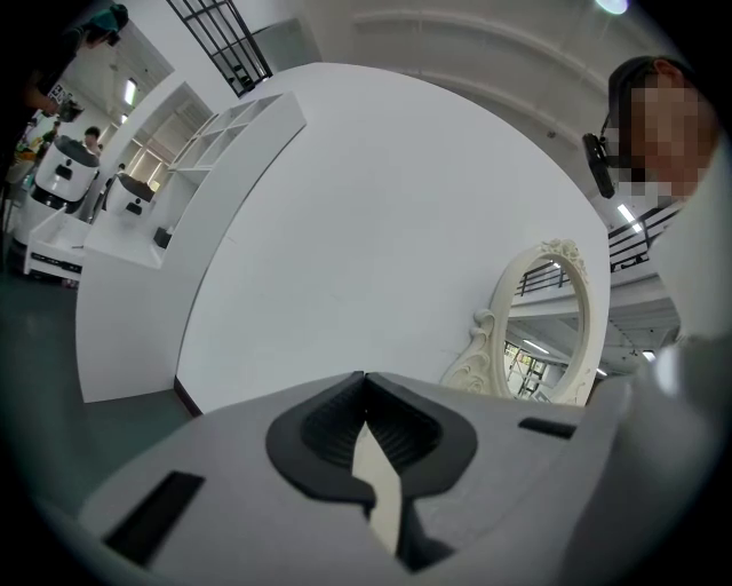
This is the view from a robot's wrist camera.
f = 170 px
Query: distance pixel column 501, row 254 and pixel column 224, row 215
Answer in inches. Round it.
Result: 49 inches
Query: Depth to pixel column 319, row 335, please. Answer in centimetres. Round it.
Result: 58 centimetres
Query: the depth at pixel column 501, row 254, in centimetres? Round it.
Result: 53 centimetres
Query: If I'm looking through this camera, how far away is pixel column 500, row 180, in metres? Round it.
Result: 0.58 metres
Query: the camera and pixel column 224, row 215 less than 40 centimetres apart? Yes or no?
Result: no
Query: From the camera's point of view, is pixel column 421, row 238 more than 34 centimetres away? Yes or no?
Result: yes
